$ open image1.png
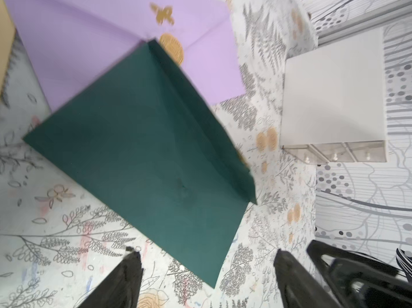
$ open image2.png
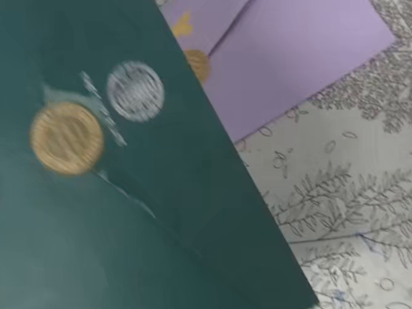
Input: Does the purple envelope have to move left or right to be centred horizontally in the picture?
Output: left
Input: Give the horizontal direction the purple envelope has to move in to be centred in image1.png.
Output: right
